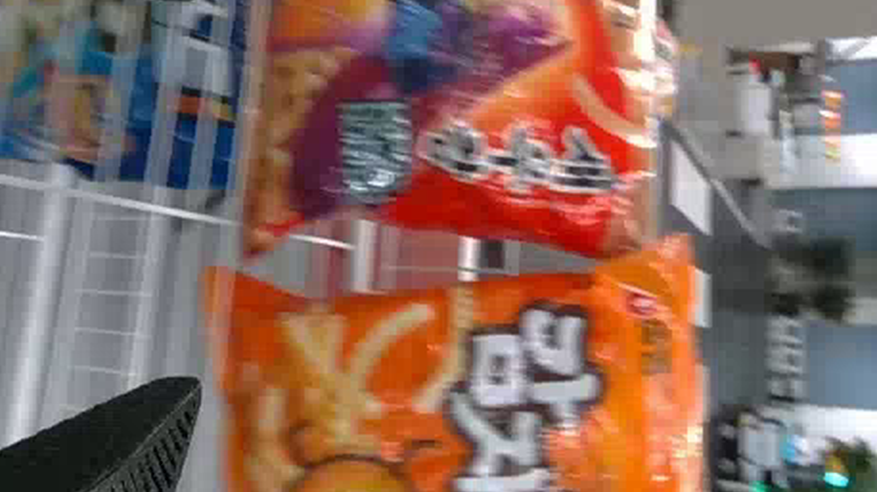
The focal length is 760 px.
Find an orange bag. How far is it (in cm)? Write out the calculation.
Position in the image: (491, 429)
Endpoints: (228, 440), (702, 406)
Size in the image = √((702 - 228)² + (440 - 406)²) = 475 px
True size ≈ 21.1 cm
Distance = focal length × true size / size in the image = 760 × 21.1 / 475 = 33.8 cm
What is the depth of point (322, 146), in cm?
34.0
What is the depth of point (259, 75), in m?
0.354
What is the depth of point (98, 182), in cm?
40.1
